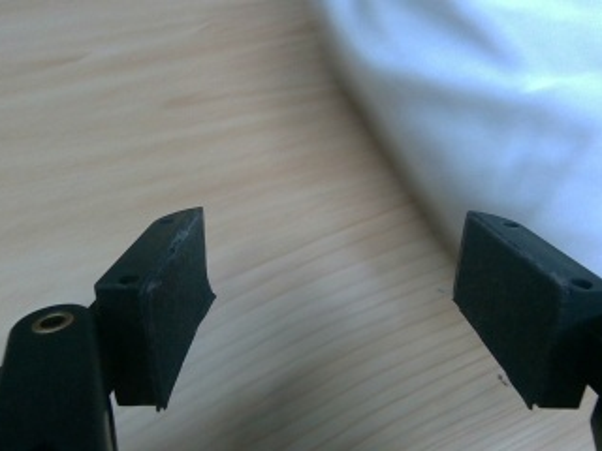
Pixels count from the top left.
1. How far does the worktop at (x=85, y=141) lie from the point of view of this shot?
19.2 cm
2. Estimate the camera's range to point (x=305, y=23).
25.3 cm
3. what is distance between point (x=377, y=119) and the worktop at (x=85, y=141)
14.1 cm
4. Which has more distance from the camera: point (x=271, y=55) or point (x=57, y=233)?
Point (x=271, y=55)
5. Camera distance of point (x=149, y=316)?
7.0 cm
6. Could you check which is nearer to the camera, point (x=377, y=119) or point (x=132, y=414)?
Point (x=132, y=414)
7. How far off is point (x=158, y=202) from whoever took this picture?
17.7 cm
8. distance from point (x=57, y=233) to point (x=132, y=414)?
8.2 cm
